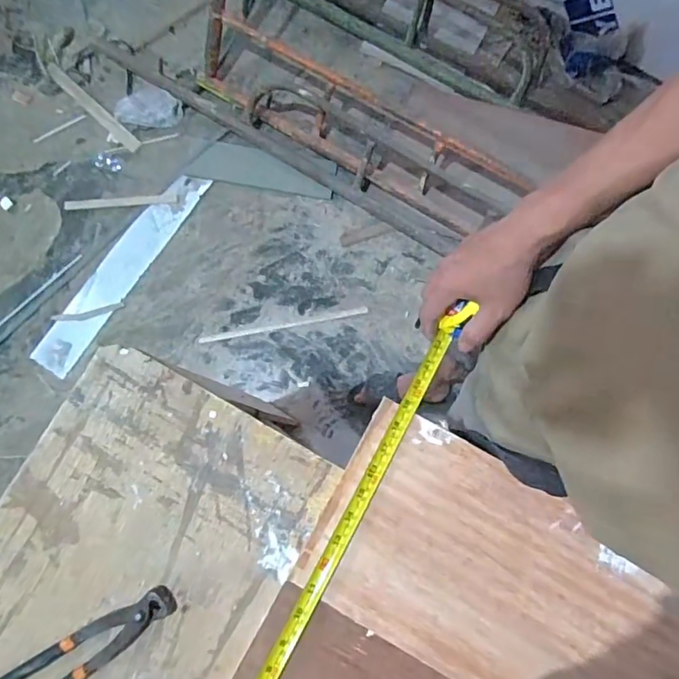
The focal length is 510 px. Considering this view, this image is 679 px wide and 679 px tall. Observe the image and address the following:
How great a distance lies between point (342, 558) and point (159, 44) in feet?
5.485

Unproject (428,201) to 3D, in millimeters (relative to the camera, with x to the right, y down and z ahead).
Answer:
(249, -387, 1441)

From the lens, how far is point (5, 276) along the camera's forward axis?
4.907 feet

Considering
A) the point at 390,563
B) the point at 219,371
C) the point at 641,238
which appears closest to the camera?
the point at 641,238

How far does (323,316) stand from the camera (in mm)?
1435

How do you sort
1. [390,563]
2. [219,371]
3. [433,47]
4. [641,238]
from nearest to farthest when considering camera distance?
[641,238]
[390,563]
[219,371]
[433,47]

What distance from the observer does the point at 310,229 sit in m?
1.488

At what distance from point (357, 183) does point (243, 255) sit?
1.272 feet

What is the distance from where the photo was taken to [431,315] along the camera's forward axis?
0.530 metres

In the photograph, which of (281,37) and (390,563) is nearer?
(390,563)

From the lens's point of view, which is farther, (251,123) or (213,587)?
(251,123)

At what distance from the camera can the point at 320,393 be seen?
1380 mm

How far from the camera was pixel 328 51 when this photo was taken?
1.633m

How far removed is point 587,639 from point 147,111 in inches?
66.49

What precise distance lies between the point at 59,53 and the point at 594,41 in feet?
5.423

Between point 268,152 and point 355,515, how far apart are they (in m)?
1.256

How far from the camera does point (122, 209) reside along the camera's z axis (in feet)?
4.979

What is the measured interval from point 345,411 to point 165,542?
0.865 metres

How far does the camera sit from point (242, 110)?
151.1cm

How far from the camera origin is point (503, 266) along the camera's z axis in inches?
18.68

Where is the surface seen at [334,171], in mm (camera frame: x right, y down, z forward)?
(-13, -490, 1502)

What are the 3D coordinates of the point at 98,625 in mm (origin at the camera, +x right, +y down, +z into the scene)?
(-241, 285, 513)

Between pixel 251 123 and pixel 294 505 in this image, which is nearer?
pixel 294 505
